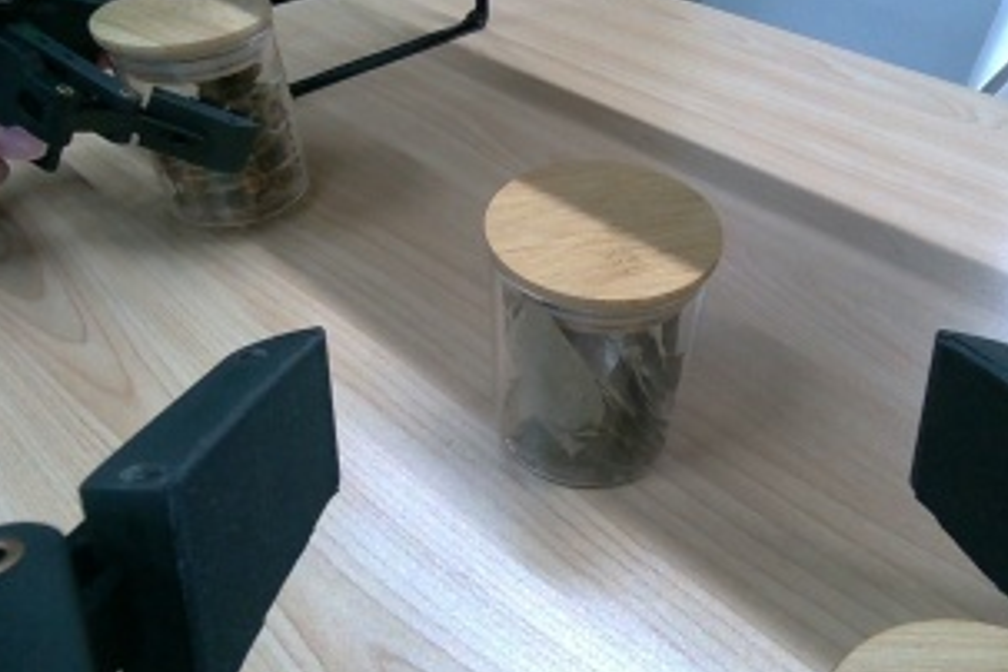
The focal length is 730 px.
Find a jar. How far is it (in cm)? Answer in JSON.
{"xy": [603, 234], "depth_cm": 20.1}
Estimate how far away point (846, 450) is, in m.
0.256
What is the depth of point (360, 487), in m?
0.238
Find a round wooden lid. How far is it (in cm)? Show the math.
Position in the image: (187, 18)
Edges: (91, 21), (267, 21)
Span in pixels = 267 - 91 = 176 px
Physical span: about 6.8 cm
Distance from the camera = focal length * physical span / span in pixels = 730 * 6.8 / 176 = 28.2 cm
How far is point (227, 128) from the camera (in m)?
0.275
